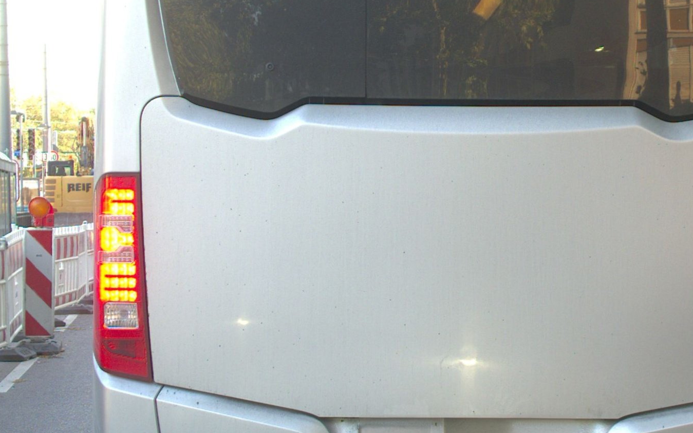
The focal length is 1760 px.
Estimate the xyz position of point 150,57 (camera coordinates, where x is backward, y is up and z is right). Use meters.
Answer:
(-5.76, 0.52, -0.64)

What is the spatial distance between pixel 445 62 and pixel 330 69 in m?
0.37

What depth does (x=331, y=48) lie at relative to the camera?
226 inches

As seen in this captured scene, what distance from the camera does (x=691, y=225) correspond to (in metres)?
5.74

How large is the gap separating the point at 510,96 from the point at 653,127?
475mm

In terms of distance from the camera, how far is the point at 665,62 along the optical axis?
18.7 feet

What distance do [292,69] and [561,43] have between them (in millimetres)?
878

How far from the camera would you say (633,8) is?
223 inches

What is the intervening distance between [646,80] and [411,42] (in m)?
0.77

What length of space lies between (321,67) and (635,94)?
103 cm

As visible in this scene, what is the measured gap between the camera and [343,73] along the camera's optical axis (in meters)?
5.71

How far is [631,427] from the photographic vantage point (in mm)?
5687

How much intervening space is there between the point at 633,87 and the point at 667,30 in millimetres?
211

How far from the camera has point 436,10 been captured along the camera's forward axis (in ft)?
18.7

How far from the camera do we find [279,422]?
5.75 meters

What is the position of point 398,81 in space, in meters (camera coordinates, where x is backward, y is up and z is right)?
(-5.78, 0.44, 0.17)

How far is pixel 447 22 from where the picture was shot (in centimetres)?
571

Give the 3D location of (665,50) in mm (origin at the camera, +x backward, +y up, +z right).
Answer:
(-5731, 538, 1040)
